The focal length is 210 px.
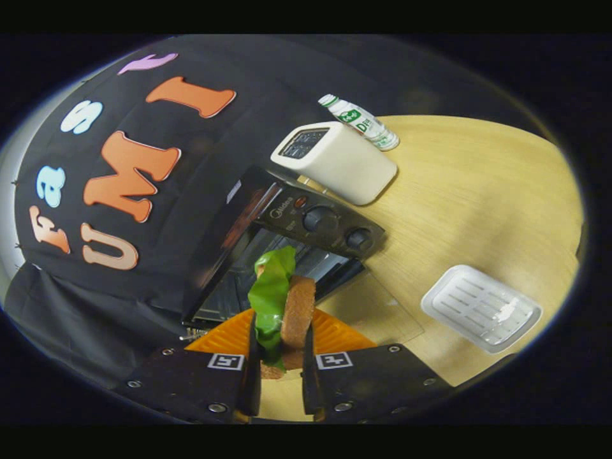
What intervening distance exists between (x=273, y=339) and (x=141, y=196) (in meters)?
0.677

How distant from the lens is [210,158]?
0.545 m

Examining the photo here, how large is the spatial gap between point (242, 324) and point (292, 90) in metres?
0.672

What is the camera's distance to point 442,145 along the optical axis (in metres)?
0.279

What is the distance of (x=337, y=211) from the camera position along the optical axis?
0.237 metres

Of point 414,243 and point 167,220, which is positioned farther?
point 167,220

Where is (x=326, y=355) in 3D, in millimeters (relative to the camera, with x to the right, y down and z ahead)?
(10, 58, 70)

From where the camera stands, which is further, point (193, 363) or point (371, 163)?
point (371, 163)

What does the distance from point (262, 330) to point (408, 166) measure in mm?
365

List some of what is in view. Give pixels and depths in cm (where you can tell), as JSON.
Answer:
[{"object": "small white bottle", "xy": [359, 121], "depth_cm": 34.0}, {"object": "black toaster oven", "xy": [275, 220], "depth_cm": 21.7}, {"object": "wooden table", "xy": [479, 191]}, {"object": "white pop-up toaster", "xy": [336, 162], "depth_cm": 29.5}, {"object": "white ribbed tray", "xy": [479, 306]}, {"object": "sandwich", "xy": [296, 312], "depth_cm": 10.5}]

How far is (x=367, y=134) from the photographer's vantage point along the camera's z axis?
0.365 m

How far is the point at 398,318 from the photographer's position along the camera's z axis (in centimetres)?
22.8

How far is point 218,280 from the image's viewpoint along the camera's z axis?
246mm

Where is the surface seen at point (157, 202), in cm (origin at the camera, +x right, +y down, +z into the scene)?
(-47.2, -10.8, 54.5)

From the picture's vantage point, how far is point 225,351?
0.073m

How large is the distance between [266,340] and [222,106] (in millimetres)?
632

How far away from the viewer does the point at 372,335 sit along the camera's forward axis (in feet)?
0.784
